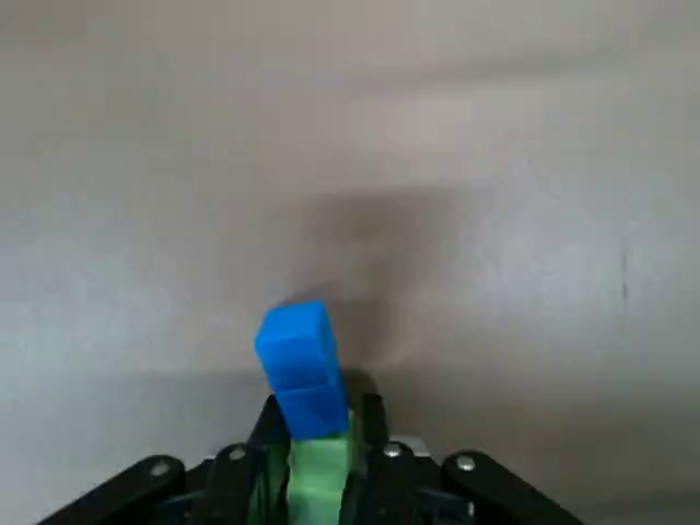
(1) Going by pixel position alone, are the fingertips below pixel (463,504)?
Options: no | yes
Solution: no
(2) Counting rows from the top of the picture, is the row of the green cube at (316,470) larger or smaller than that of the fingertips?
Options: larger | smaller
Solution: larger
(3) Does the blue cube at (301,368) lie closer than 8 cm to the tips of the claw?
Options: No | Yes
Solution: Yes
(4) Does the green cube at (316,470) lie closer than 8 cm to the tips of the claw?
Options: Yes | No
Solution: Yes
